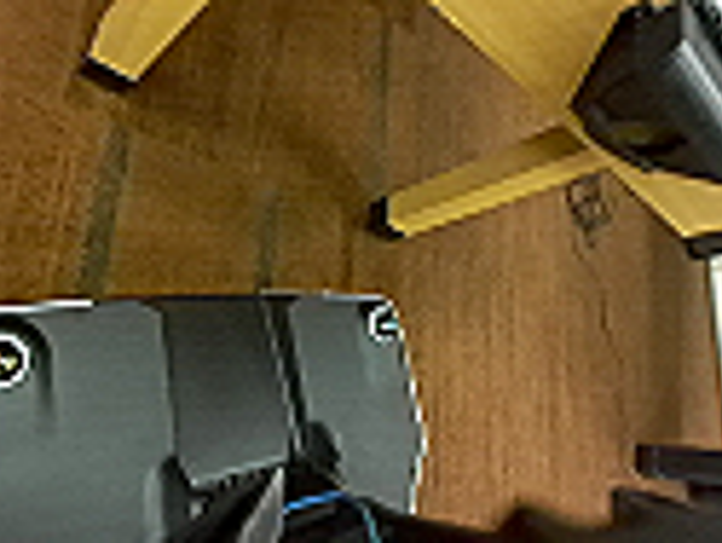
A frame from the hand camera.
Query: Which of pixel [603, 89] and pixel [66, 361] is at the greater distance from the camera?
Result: Of pixel [603, 89] and pixel [66, 361], the one sitting further away is pixel [66, 361].
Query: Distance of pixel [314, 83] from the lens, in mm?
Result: The distance from the camera to pixel [314, 83] is 1251 mm.
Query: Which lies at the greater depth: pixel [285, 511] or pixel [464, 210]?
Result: When pixel [285, 511] and pixel [464, 210] are compared by camera distance, the farther is pixel [464, 210].
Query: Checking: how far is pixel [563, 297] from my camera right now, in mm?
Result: Judging by eye, pixel [563, 297] is 1930 mm from the camera.
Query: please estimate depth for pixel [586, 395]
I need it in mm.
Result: Pixel [586, 395] lies at roughly 1924 mm from the camera.
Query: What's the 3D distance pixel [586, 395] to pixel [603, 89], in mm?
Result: Between pixel [586, 395] and pixel [603, 89], the distance is 1691 mm.
